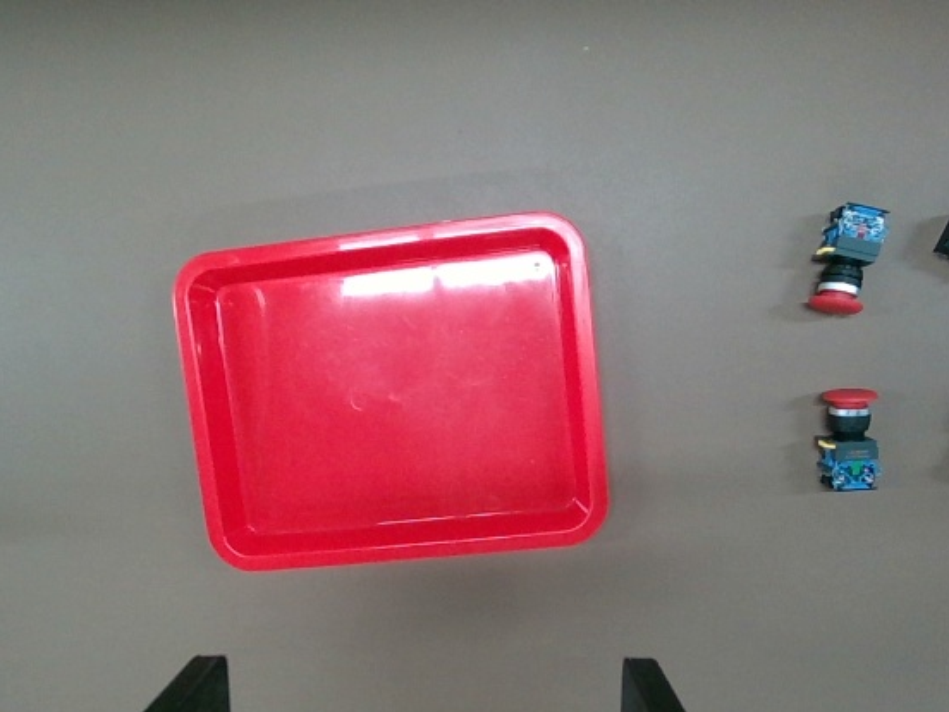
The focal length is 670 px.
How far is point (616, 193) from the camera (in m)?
0.529
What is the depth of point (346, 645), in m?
0.586
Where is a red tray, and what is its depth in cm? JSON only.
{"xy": [392, 391], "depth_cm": 55.7}
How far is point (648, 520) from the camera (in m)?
0.556
